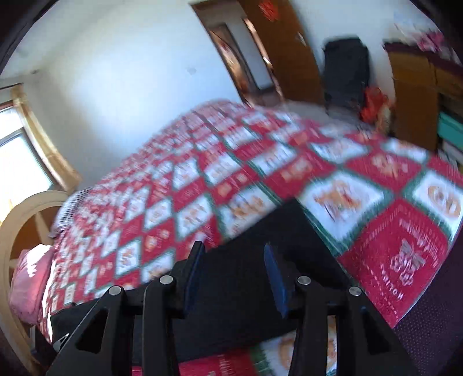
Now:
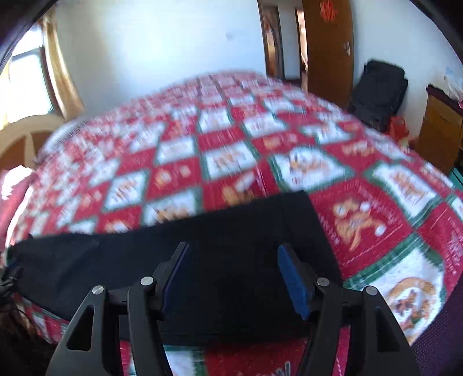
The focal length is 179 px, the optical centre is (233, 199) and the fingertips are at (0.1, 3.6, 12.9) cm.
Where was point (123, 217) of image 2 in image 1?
[129, 280]
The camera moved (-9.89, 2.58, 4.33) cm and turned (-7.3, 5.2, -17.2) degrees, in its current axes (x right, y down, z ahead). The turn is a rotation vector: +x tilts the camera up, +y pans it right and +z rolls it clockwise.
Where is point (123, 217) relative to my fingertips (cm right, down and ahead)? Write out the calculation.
Match in image 1: (129, 280)
Lens distortion: too large to triangulate
Estimated depth ≈ 23.5 cm
Right of the camera ≈ -17.0 cm
Down from the camera ≈ 2.9 cm
From the fingertips = (right, down, depth) − fingertips = (-17.0, 2.9, 23.5) − (0.1, 3.6, 12.9) = (-17.1, -0.7, 10.6) cm
If I closed now, would that point be between the fingertips? no
